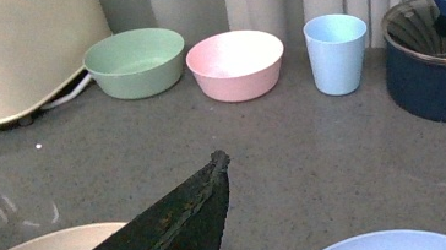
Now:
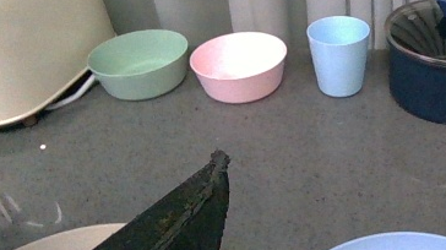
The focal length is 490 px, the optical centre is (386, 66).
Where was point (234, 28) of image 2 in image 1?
[231, 27]
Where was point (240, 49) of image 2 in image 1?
[237, 48]
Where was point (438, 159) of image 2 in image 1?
[435, 157]
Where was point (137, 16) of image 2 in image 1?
[134, 15]
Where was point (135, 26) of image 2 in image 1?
[131, 24]
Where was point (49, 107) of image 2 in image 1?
[45, 106]
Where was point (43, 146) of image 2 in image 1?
[39, 145]
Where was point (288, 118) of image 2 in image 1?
[285, 116]
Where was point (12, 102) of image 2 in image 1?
[9, 101]
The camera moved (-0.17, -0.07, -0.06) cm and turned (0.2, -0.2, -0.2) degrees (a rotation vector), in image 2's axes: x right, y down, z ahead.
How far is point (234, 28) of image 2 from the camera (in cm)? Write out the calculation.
Same point in image 1: (231, 27)
Lens distortion: small
Without the rotation = (231, 27) rotated by (-0.2, 0.2, 0.2) degrees = (233, 28)
Shift in x = 233 - 234 = -1 px, too small to triangulate
Estimated depth ~ 71.1 cm
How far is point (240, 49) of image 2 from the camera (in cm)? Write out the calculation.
Same point in image 1: (237, 48)
Lens distortion: small
Without the rotation = (237, 48) rotated by (-0.2, 0.2, 0.2) degrees = (239, 49)
Shift in x = 239 - 240 = -1 px, too small to triangulate
Estimated depth ~ 66.9 cm
